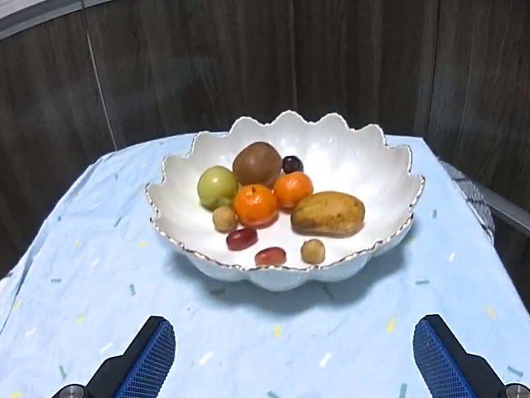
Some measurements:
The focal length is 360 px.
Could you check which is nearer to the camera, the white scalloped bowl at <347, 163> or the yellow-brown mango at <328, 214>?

yellow-brown mango

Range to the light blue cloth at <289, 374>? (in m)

0.258

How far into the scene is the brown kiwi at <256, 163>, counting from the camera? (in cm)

41.5

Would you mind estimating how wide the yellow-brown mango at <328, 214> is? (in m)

0.047

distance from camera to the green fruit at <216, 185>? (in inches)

15.3

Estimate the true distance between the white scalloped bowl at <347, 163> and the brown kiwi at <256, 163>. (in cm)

11.3

